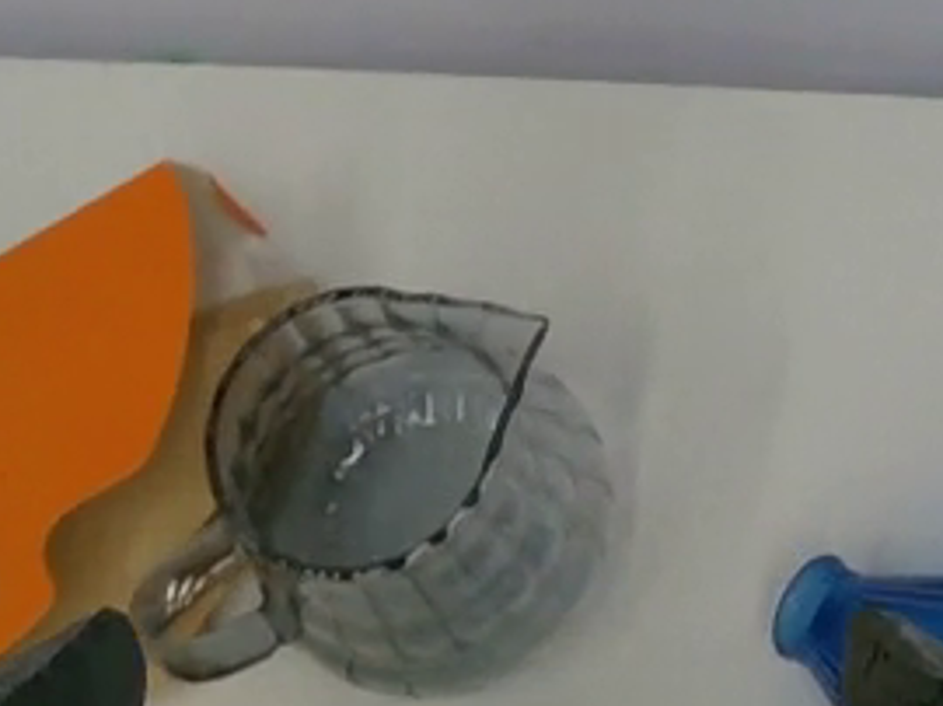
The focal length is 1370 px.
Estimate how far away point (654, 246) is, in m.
0.44
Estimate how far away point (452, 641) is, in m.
0.37
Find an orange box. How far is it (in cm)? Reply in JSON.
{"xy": [15, 417], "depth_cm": 39.7}
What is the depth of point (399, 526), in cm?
42.1
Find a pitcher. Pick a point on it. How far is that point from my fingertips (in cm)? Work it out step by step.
Where the fingertips would meet: at (489, 641), depth ≈ 14.9 cm
Pitcher: at (410, 480), depth ≈ 42.2 cm
Ahead = object depth - fingertip depth = 42.2 - 14.9 = 27.3 cm
Right of the fingertips ≈ -3.1 cm
Down from the fingertips ≈ -1.2 cm
Distance = sqrt(ahead^2 + right^2 + down^2) = sqrt(27.3^2 + (-3.1)^2 + (-1.2)^2) = 27.5 cm
